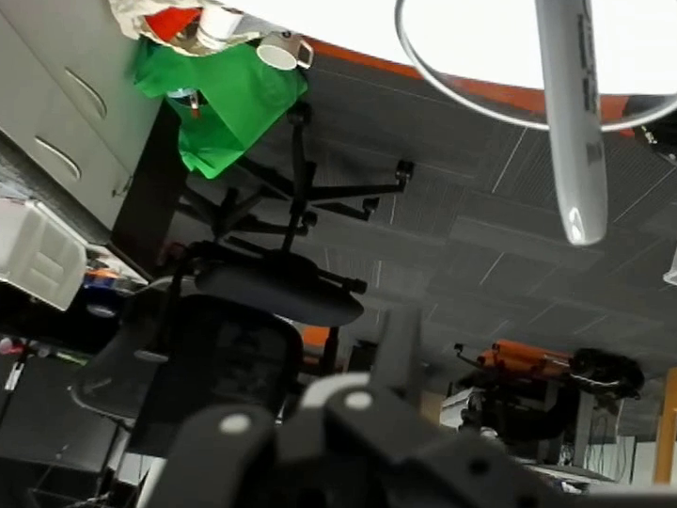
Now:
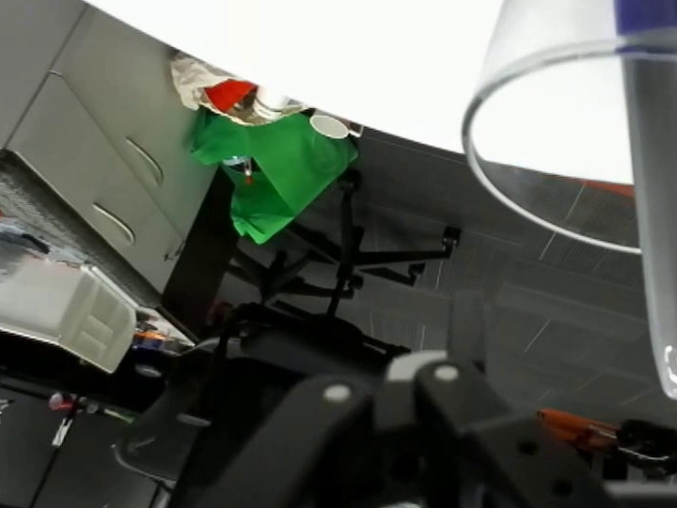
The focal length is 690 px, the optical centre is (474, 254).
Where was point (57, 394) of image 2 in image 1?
[6, 339]
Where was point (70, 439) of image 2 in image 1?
[22, 383]
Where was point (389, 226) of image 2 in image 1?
[342, 160]
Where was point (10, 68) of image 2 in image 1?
out of view
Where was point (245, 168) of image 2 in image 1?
[192, 101]
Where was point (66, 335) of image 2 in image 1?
[15, 272]
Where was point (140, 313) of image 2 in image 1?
[90, 251]
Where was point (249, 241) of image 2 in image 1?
[199, 176]
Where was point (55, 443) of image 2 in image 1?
[8, 388]
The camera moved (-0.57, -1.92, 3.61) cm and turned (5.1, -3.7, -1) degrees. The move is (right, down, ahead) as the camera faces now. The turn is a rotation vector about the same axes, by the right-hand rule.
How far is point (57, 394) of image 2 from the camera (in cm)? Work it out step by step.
Same point in image 1: (6, 339)
Lens distortion: small
With the camera's turn undone = (6, 339) rotated by (-5.1, 3.7, 1) degrees = (61, 390)
Shift in x = 61 - 57 = 4 px, too small to triangulate
Depth: about 380.6 cm
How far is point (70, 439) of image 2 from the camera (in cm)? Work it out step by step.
Same point in image 1: (22, 383)
Lens distortion: small
With the camera's turn undone = (22, 383) rotated by (-5.1, 3.7, 1) degrees = (72, 434)
Shift in y = 434 - 439 = -5 px, too small to triangulate
Depth: about 400.3 cm
